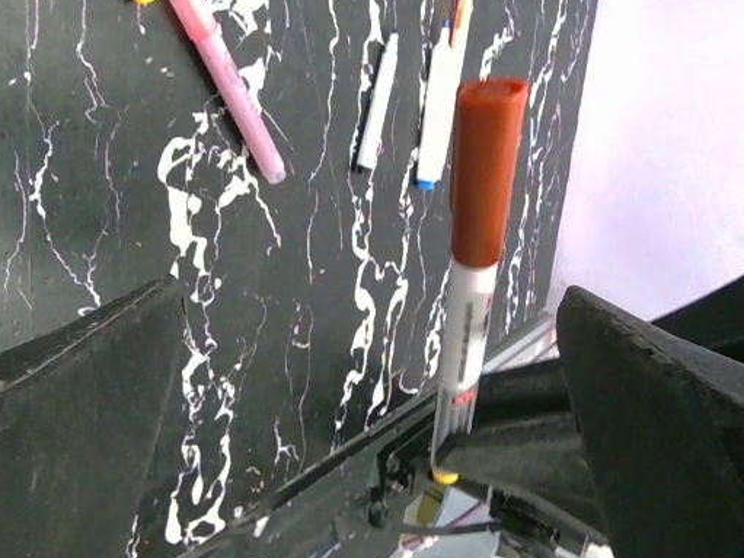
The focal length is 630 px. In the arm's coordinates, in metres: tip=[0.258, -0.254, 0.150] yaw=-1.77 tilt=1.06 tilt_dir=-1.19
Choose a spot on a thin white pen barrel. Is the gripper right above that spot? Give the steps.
Thin white pen barrel: pixel (370, 142)
Going straight down, the gripper lands at: (47, 194)
Error right in the picture ≈ 0.187 m
Error up in the picture ≈ -0.020 m, ignoring height (the point only appears above the landing spot because of the viewpoint)
Picture right, in the arm's axes = (cos(yaw), sin(yaw)) = (cos(-1.77), sin(-1.77)) = (-0.198, -0.980)
Picture up, in the arm's axes = (-sin(yaw), cos(yaw)) = (0.980, -0.198)
Move = error right · picture right + error up · picture up = 0.187 · (-0.198, -0.980) + (-0.020) · (0.980, -0.198) = (-0.057, -0.179) m
Goal = tip + move = (0.258, -0.254) + (-0.057, -0.179) = (0.201, -0.433) m
Distance to move = √((-0.057)² + (-0.179)²) = 0.188 m
Lined up (within 0.02 m)? 0.188 ≥ 0.02, so no
